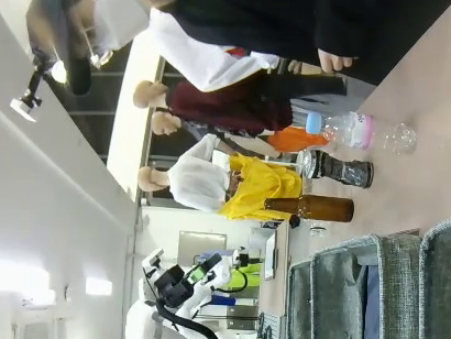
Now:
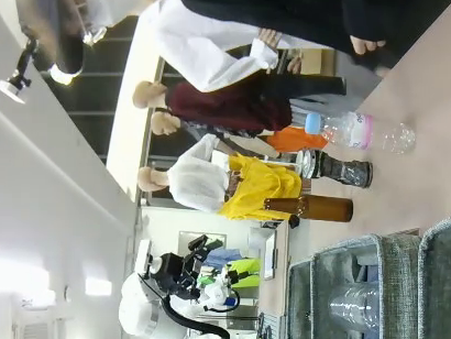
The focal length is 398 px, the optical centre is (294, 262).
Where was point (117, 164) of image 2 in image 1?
[117, 164]
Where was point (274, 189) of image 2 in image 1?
[274, 189]
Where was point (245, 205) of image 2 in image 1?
[246, 205]
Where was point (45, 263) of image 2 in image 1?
[45, 264]
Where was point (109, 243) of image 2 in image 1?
[109, 243]
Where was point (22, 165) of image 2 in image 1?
[23, 165]
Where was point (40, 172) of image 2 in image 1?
[40, 171]
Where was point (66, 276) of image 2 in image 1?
[66, 276]
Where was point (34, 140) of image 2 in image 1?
[35, 139]
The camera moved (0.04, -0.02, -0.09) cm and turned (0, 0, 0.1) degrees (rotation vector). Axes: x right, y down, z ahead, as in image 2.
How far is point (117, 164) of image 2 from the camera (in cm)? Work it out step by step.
In image 1: (117, 164)
Lens distortion: too large to triangulate
Depth ≈ 534.6 cm
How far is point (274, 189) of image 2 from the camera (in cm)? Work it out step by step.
In image 1: (274, 189)
Lens distortion: small
Corrected for the turn = (274, 189) rotated by (0, 0, -0.1) degrees = (274, 189)
Shift in x = 274 - 274 = 0 px, too small to triangulate
Depth ≈ 277.1 cm
